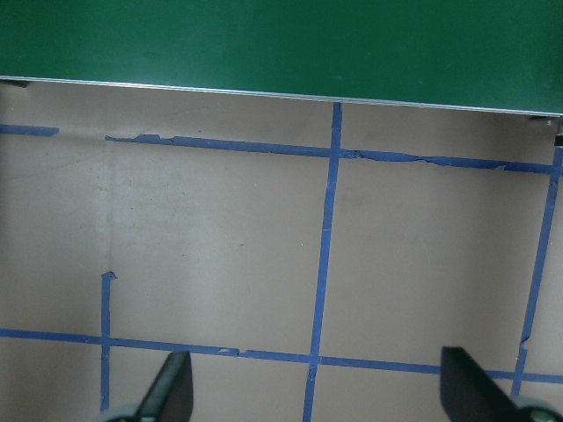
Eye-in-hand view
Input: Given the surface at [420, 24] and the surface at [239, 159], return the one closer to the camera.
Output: surface at [420, 24]
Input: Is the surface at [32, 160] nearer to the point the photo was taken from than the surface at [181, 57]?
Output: No.
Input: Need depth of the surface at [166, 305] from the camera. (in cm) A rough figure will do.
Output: 47
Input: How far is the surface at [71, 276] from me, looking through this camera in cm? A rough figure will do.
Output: 47
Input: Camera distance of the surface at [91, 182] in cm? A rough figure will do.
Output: 45
